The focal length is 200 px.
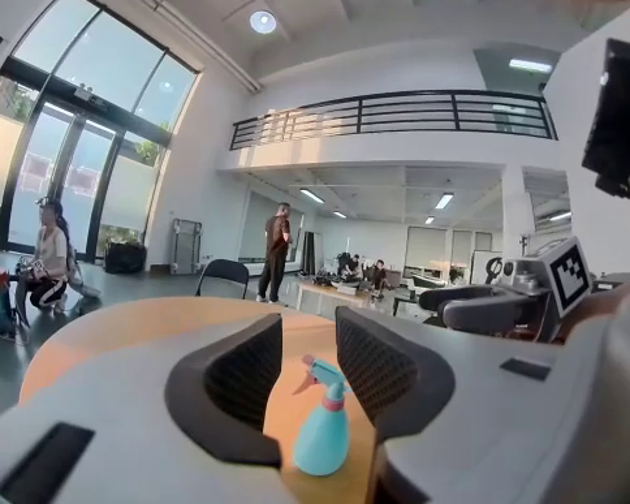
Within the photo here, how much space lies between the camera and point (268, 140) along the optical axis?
3.403 meters

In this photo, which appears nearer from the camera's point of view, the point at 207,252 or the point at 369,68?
the point at 369,68

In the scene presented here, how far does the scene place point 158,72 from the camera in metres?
2.054

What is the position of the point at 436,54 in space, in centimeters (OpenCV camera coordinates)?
(213.9, -317.6, 201.1)

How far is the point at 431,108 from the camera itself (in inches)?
85.51

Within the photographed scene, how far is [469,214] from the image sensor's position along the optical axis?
4394 mm

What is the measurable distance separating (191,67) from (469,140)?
16.841ft

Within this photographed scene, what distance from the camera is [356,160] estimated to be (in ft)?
8.123

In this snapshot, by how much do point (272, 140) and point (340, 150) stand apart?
5.275ft

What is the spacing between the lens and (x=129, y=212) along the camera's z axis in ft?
8.428

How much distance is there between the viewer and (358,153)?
2456 millimetres

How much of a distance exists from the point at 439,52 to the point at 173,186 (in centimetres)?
532.1

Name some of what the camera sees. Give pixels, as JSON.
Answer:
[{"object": "bottle", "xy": [323, 427]}]

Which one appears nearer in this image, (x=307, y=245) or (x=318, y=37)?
(x=318, y=37)

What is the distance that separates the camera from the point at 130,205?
2559mm

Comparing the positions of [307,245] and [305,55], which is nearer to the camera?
[305,55]

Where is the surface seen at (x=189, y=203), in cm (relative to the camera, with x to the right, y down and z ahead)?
(-245.4, -87.6, 335.4)

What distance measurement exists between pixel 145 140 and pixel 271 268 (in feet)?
10.553
